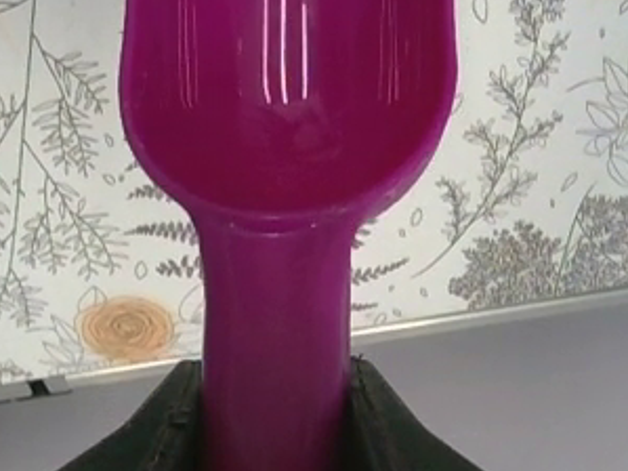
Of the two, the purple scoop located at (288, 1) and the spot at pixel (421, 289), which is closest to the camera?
The purple scoop located at (288, 1).
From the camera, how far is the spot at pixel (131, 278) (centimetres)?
32.5 centimetres.
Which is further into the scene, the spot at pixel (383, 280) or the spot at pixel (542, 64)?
The spot at pixel (383, 280).
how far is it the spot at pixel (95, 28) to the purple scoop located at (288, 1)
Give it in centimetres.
12.9 centimetres.
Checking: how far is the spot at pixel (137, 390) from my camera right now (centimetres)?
40.0 centimetres.
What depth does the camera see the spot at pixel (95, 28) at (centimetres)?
25.2 centimetres.
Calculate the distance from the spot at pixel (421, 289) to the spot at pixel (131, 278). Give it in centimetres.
12.0 centimetres.
